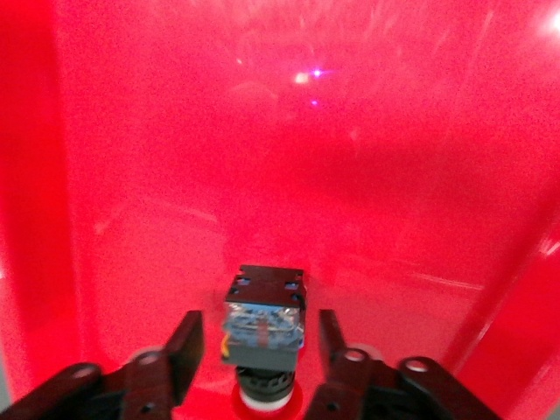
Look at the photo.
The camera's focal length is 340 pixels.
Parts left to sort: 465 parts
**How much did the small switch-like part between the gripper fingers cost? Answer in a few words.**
Can't tell from the photo.

**depth of the red-capped button at (264, 324)
(in metres)**
Approximately 0.137 m

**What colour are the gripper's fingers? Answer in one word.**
Black

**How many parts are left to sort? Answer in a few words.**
465 parts

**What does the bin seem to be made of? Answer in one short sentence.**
It seems to be made of smooth, shiny plastic.

